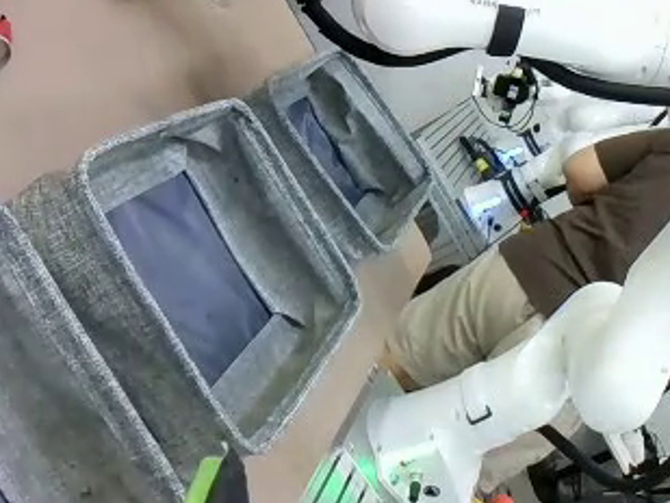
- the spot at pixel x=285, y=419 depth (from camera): 20.9 inches
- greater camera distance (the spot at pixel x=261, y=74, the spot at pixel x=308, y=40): the spot at pixel x=308, y=40
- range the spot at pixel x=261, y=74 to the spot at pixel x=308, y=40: 8.9 inches
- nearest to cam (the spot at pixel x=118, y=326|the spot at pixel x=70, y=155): the spot at pixel x=118, y=326
